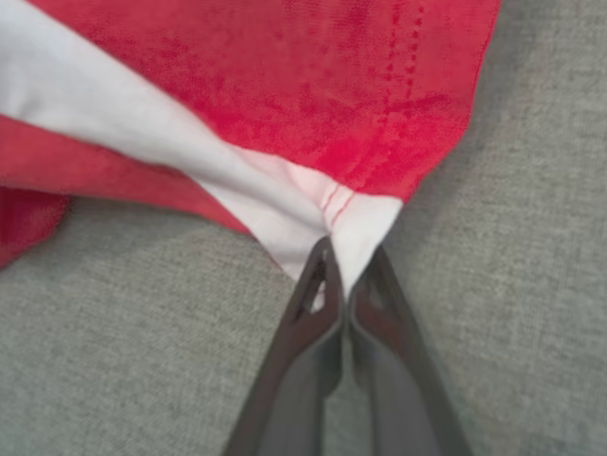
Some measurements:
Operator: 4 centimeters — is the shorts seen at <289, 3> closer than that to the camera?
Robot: No
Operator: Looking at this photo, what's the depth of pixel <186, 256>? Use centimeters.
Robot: It's about 11.8 centimeters away.
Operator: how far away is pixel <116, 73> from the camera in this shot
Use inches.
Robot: That's 4.0 inches.
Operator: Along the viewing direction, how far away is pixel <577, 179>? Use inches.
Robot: Roughly 3.5 inches from the viewpoint.
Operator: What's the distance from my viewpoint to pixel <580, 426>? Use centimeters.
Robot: That's 7.7 centimeters.
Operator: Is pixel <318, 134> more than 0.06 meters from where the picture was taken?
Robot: Yes
